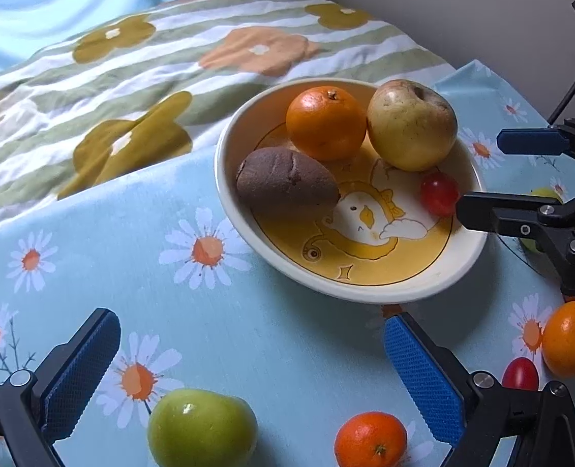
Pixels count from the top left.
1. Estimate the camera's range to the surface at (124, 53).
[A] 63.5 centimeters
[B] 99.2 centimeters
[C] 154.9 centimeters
[A]
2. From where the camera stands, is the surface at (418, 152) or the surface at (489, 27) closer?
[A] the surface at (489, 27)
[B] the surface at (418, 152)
[B]
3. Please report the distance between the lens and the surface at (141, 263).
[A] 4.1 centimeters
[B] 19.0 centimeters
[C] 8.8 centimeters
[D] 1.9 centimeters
[B]
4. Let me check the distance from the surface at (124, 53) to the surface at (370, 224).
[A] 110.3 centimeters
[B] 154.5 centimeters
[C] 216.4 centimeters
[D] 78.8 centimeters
[D]
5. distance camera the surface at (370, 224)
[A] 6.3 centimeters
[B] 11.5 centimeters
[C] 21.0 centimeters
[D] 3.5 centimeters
[C]
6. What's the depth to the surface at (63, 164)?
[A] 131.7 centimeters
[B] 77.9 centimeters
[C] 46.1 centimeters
[C]
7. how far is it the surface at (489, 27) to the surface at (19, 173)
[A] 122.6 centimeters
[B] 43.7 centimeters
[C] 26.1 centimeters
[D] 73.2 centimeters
[A]
